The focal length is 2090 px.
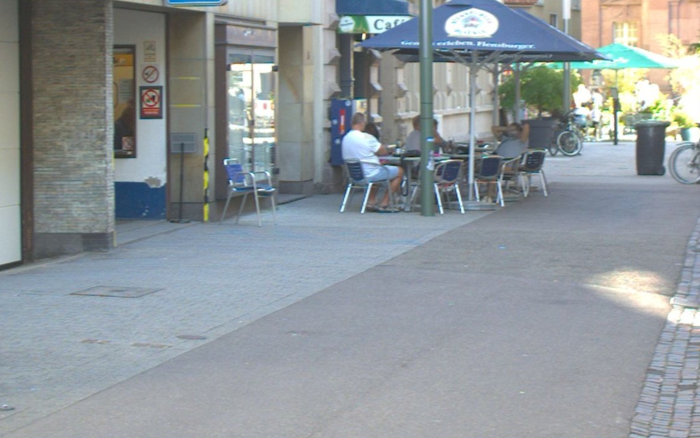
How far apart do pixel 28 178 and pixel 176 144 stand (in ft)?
16.9

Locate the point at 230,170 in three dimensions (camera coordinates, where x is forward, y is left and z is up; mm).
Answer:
(25725, 1473, 584)

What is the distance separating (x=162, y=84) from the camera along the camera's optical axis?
83.7ft

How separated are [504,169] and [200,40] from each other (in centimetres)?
645

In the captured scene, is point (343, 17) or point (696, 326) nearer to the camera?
point (696, 326)

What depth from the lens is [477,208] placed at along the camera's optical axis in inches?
1145

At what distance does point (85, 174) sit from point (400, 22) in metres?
13.2

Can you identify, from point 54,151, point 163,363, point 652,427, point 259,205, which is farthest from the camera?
point 259,205

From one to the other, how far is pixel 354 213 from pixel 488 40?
2943 millimetres

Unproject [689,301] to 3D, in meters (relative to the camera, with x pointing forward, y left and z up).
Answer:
(17.56, -2.82, -0.68)

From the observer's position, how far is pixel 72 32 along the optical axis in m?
20.7

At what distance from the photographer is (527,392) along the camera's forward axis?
37.8 feet

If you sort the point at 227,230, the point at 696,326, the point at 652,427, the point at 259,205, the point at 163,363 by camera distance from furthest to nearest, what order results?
1. the point at 259,205
2. the point at 227,230
3. the point at 696,326
4. the point at 163,363
5. the point at 652,427

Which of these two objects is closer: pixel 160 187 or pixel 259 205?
pixel 160 187

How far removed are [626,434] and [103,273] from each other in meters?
9.04

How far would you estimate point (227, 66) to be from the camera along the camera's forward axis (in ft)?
83.5

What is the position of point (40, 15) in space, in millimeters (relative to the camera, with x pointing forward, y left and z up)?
(20695, 3077, 2011)

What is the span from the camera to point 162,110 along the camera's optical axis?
25.6 m

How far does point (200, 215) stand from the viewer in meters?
25.5

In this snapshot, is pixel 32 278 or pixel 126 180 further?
pixel 126 180

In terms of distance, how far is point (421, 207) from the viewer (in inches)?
1136

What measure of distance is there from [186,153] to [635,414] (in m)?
15.2

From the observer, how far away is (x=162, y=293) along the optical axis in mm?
16537
